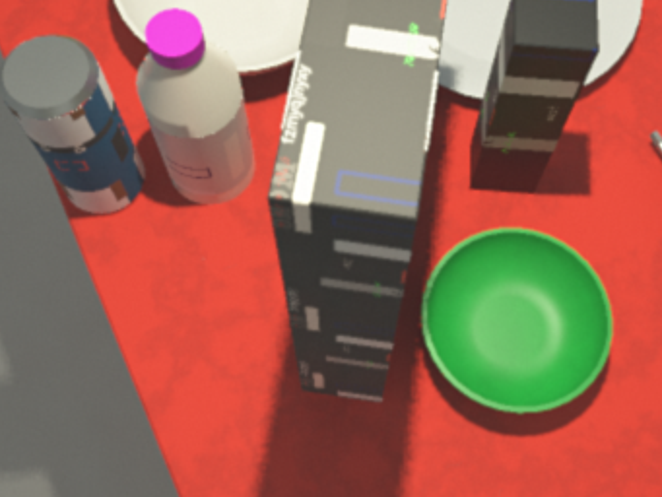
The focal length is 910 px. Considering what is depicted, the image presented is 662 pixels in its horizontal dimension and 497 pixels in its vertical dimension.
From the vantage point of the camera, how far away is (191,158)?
0.56 meters

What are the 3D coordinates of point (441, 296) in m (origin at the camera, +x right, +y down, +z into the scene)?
(0.070, 0.030, 0.575)

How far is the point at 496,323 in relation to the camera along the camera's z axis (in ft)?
1.91

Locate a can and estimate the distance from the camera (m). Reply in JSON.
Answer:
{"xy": [72, 121], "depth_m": 0.504}

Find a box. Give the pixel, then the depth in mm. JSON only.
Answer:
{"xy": [532, 86], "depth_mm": 492}

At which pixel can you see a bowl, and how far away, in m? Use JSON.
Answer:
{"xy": [517, 319], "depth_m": 0.582}

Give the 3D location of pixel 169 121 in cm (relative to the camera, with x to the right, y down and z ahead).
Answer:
(-9.0, -7.1, 51.7)

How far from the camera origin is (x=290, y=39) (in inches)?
25.94

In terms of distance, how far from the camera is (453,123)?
25.17 inches

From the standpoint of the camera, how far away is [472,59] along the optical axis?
653 mm

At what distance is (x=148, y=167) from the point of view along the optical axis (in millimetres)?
628

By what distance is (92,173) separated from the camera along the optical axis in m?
0.56

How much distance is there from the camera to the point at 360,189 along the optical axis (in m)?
0.30
